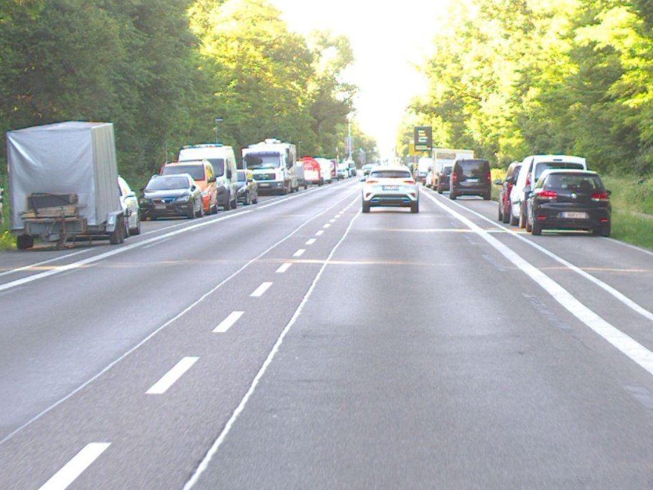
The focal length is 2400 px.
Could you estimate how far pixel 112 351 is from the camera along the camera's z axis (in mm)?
19902

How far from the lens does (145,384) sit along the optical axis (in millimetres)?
16717

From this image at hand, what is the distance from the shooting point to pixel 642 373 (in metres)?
17.7

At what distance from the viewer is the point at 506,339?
69.7ft

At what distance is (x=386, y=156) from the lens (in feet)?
248

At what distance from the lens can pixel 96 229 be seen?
159ft

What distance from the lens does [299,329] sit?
22.2m

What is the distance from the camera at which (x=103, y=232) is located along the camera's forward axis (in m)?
48.8
